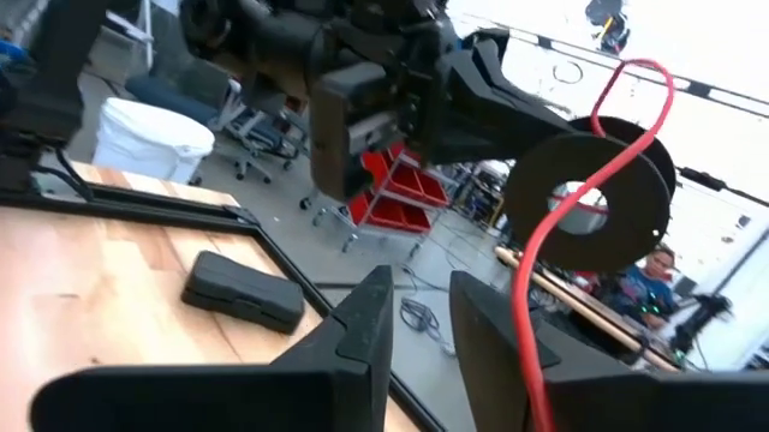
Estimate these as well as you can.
In the direction the fingers point, how far is the round black reel at pixel (637, 204) ahead of the jaws? [cm] Tell me briefly.
Close to 5.5 cm.

What is the lateral distance, with direction, from the gripper tips to the round black reel at pixel (637, 204)? [cm] Reply in plain English.
9.2 cm to the right to line up with the round black reel at pixel (637, 204).

